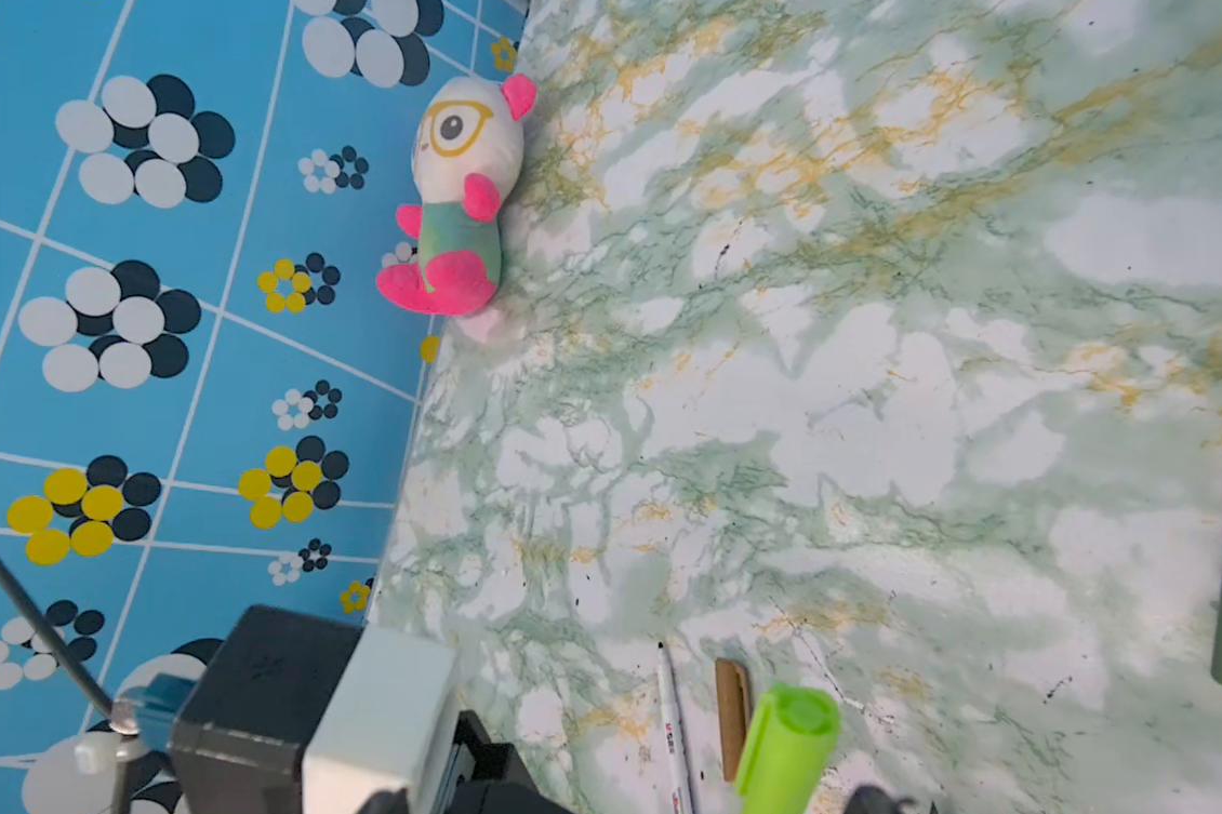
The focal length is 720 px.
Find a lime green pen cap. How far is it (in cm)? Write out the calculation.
Position in the image: (795, 726)
Edges: (739, 763), (815, 787)
Apparent size = √((815 - 739)² + (787 - 763)²) = 80 px
True size ≈ 1.4 cm
Depth = focal length · true size / apparent size = 720 · 1.4 / 80 = 12.6 cm
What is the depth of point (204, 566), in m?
0.657
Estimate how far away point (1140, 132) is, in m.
0.310
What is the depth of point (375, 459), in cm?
75.1
